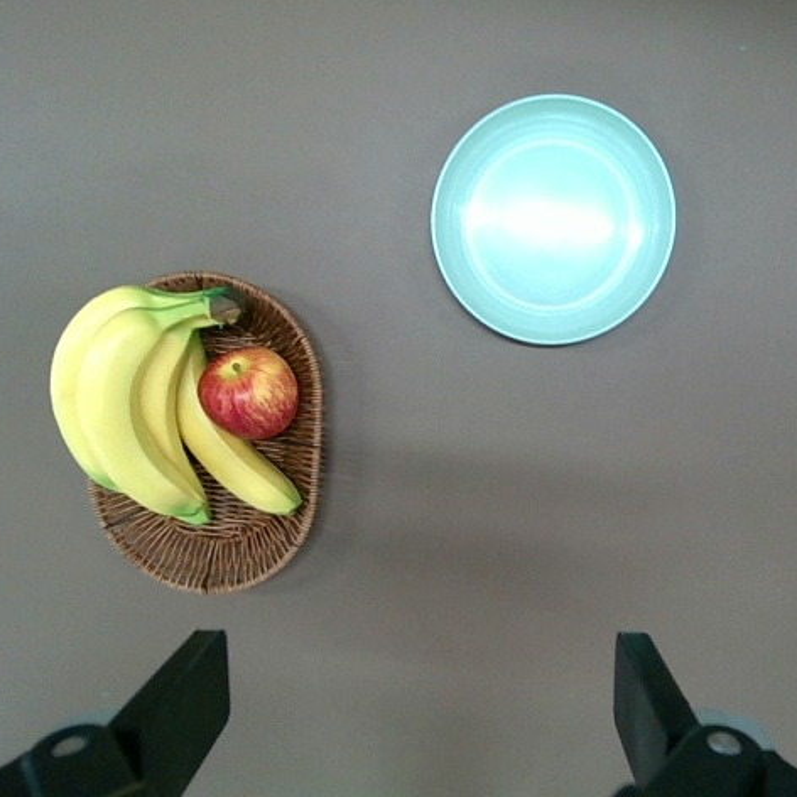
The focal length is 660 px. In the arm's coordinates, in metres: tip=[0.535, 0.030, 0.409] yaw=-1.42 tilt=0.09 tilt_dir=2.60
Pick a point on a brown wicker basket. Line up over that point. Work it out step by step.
Brown wicker basket: at (282, 531)
Going straight down, the gripper lands at: (479, 396)
Gap right in the picture ≈ -0.176 m
Gap up in the picture ≈ -0.115 m
Picture right, in the arm's axes = (cos(yaw), sin(yaw)) = (cos(-1.42), sin(-1.42)) = (0.150, -0.989)
Picture up, in the arm's axes = (-sin(yaw), cos(yaw)) = (0.989, 0.150)
Move = gap right * picture right + gap up * picture up = -0.176 * (0.150, -0.989) + (-0.115) * (0.989, 0.150) = (-0.140, 0.157) m
Target = tip + move = (0.535, 0.030) + (-0.140, 0.157) = (0.395, 0.187) m
Length of the move = sqrt((-0.140)^2 + 0.157^2) = 0.210 m
Lined up before moving (within 0.02 m)? 0.210 >= 0.02, so no
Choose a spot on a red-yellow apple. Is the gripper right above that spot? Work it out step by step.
Red-yellow apple: at (249, 394)
Going straight down, the gripper lands at: (479, 396)
Gap right in the picture ≈ -0.178 m
Gap up in the picture ≈ 0.015 m
Picture right, in the arm's axes = (cos(yaw), sin(yaw)) = (cos(-1.42), sin(-1.42)) = (0.150, -0.989)
Picture up, in the arm's axes = (-sin(yaw), cos(yaw)) = (0.989, 0.150)
Move = gap right * picture right + gap up * picture up = -0.178 * (0.150, -0.989) + 0.015 * (0.989, 0.150) = (-0.012, 0.178) m
Target = tip + move = (0.535, 0.030) + (-0.012, 0.178) = (0.523, 0.208) m
Length of the move = sqrt((-0.012)^2 + 0.178^2) = 0.178 m
Lined up (within 0.02 m)? 0.178 >= 0.02, so no
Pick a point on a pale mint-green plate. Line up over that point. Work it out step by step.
Pale mint-green plate: at (556, 216)
Going straight down, the gripper lands at: (479, 396)
Gap right in the picture ≈ 0.066 m
Gap up in the picture ≈ 0.151 m
Picture right, in the arm's axes = (cos(yaw), sin(yaw)) = (cos(-1.42), sin(-1.42)) = (0.150, -0.989)
Picture up, in the arm's axes = (-sin(yaw), cos(yaw)) = (0.989, 0.150)
Move = gap right * picture right + gap up * picture up = 0.066 * (0.150, -0.989) + 0.151 * (0.989, 0.150) = (0.159, -0.043) m
Target = tip + move = (0.535, 0.030) + (0.159, -0.043) = (0.694, -0.013) m
Length of the move = sqrt(0.159^2 + (-0.043)^2) = 0.165 m
Lined up before moving (within 0.02 m)? 0.165 >= 0.02, so no
